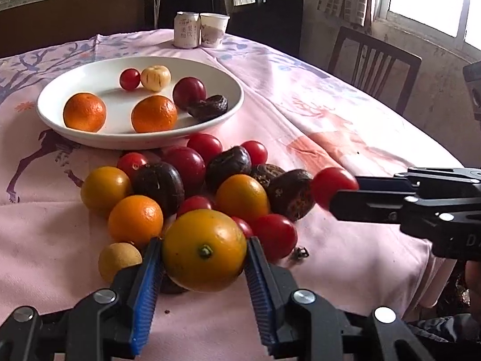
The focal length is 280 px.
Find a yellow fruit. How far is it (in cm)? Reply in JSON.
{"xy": [203, 245], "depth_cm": 10.1}
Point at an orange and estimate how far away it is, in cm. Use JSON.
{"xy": [156, 114], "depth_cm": 25.3}
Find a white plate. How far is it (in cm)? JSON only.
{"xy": [96, 77], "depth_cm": 37.4}
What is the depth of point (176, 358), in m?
0.113
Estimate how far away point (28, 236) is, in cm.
17.3
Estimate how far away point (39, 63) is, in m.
0.522
